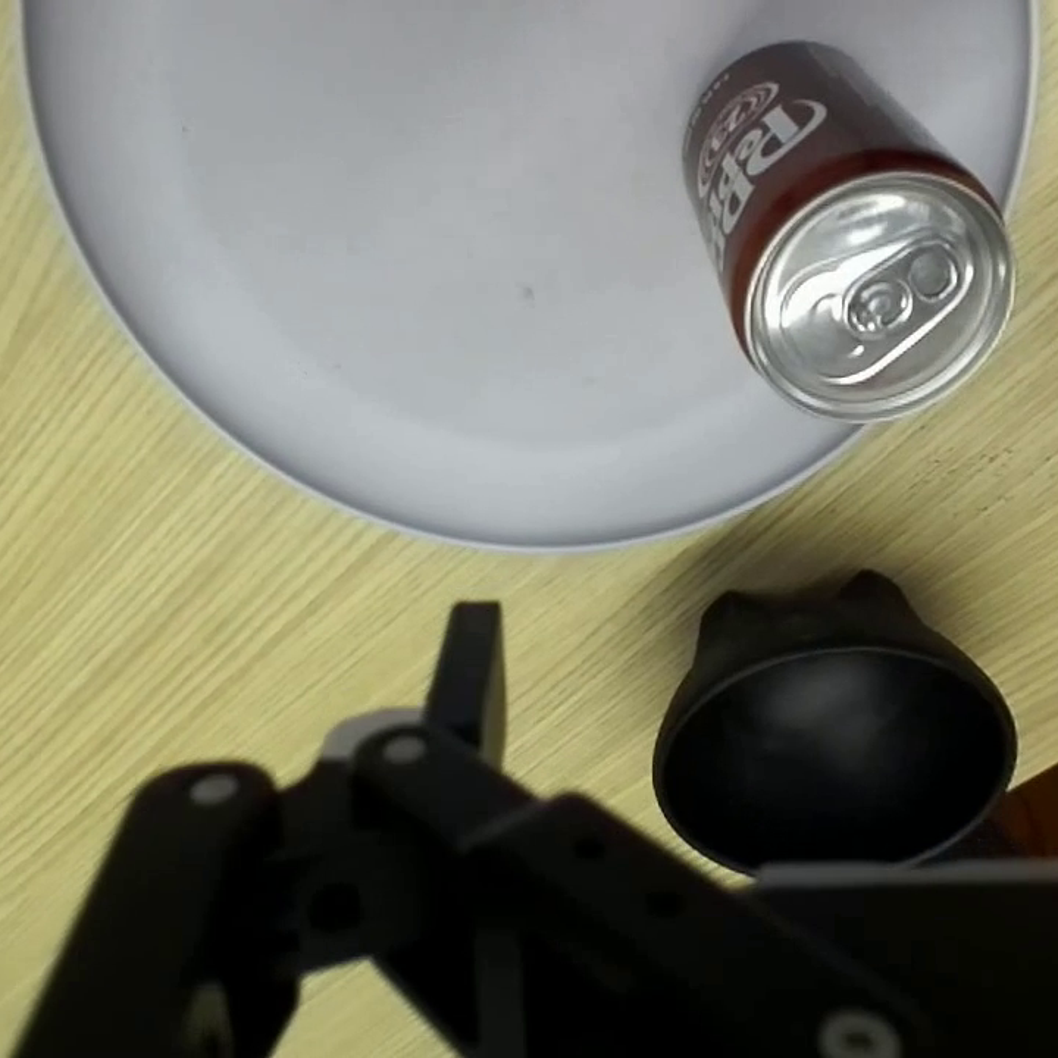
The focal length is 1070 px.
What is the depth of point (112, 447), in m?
0.363
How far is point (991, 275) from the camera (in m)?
0.209
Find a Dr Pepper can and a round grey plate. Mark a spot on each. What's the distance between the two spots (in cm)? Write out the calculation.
Dr Pepper can: pixel (853, 229), depth: about 20.4 cm
Round grey plate: pixel (369, 193), depth: about 30.8 cm
Offset in the image plane: about 12.0 cm
Depth offset = 30.8 - 20.4 = 10.4 cm
Total distance = sqrt(offset in the image plane^2 + depth offset^2) = sqrt(12.0^2 + 10.4^2) = 15.9 cm
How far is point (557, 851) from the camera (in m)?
0.089
